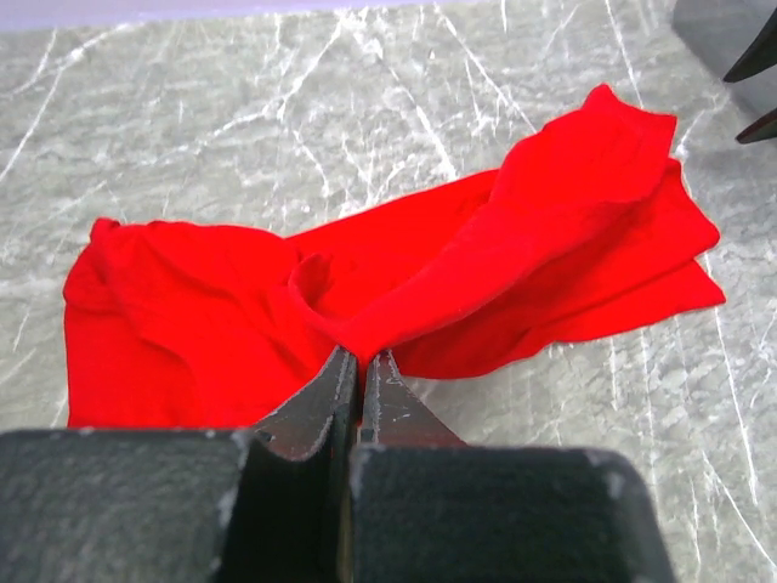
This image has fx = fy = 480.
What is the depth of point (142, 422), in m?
0.320
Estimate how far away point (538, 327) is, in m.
0.389
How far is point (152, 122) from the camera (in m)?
0.448
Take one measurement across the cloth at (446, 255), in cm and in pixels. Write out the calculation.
Real size ~ 56.3 cm
Edges: (67, 356), (685, 192)
Apparent size = sqrt((685 - 67)**2 + (356 - 192)**2) = 639 px
